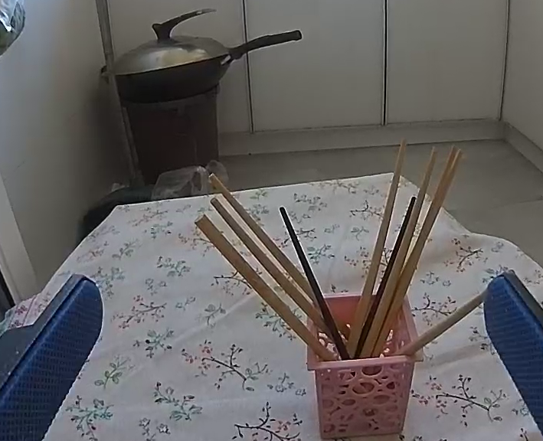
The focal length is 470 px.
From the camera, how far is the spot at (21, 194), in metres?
Roughly 0.78 metres from the viewpoint.
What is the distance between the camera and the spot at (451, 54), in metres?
1.28 metres.
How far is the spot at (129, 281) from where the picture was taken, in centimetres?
The depth is 54 centimetres.
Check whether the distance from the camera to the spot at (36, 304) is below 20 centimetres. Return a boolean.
false
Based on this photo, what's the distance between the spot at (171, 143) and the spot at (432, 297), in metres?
It's about 0.81 metres.
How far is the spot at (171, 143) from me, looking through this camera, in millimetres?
Maybe 1130 millimetres.
